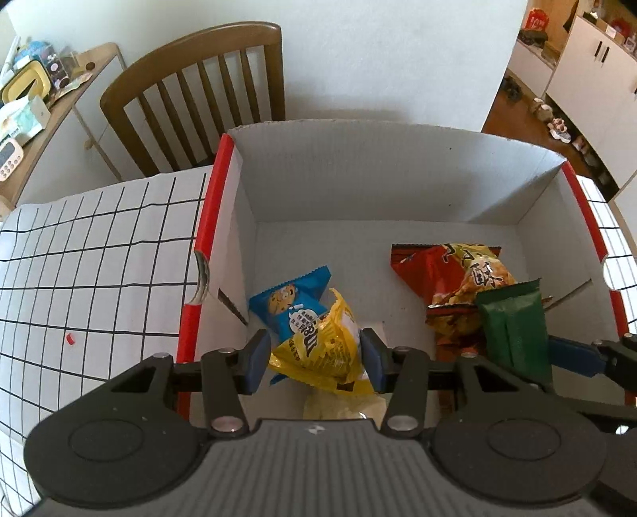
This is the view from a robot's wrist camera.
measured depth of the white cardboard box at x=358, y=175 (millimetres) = 220
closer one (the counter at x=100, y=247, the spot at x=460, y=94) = counter at x=100, y=247
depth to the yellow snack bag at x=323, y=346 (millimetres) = 135
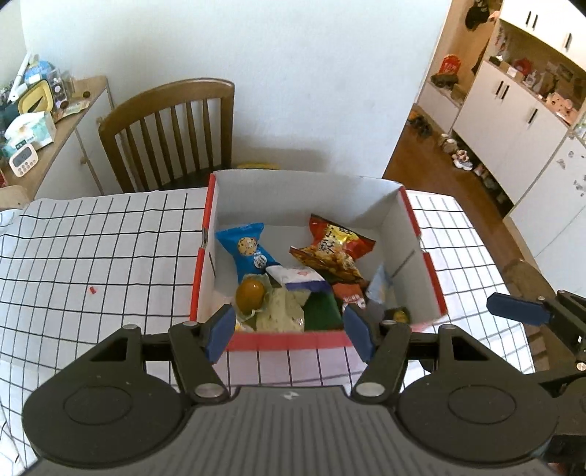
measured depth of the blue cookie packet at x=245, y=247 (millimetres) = 362
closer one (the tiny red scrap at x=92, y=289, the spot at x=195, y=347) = spot at x=195, y=347
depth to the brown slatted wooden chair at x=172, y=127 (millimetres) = 806
